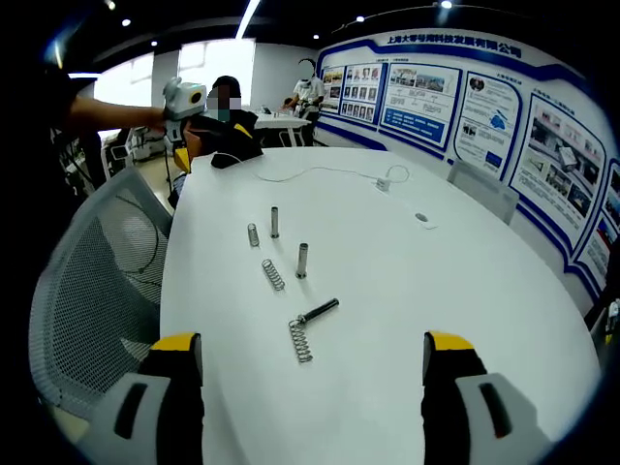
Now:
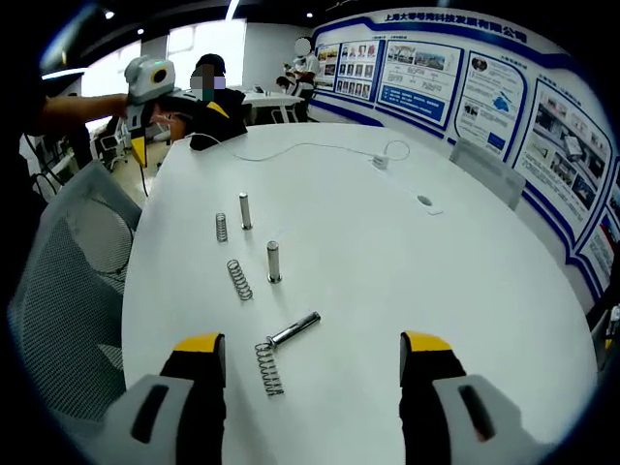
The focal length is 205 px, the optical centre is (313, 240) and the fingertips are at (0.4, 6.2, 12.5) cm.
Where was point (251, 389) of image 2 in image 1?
[284, 358]
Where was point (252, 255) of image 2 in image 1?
[281, 257]
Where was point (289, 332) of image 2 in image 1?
[315, 312]
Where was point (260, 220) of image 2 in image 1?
[285, 231]
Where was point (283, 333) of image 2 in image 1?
[311, 313]
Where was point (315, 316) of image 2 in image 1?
[335, 301]
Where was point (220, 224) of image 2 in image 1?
[252, 232]
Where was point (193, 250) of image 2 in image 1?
[229, 253]
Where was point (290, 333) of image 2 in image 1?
[316, 313]
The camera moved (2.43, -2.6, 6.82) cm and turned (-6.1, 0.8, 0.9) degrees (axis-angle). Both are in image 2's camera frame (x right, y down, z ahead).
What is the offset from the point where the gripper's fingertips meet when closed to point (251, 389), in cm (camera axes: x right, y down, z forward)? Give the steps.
Same point in image 1: (284, 358)
Lens distortion: too large to triangulate
Depth ~ 14.4 cm
Right of the camera ~ -5.7 cm
Down from the camera ~ 13.7 cm
Offset = (right, down, depth) - fingertips = (-5.7, 13.7, 14.4) - (0.4, 6.2, 12.5) = (-6.1, 7.5, 1.9) cm
Between the fingers? no
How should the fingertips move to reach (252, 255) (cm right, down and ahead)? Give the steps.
Same point in image 1: (281, 257)
Lens distortion: too large to triangulate
Depth ~ 26.1 cm
Right of the camera ~ -8.0 cm
Down from the camera ~ 2.0 cm
Offset = (right, down, depth) - fingertips = (-8.0, 2.0, 26.1) - (0.4, 6.2, 12.5) = (-8.4, -4.2, 13.6) cm
Between the fingers? no
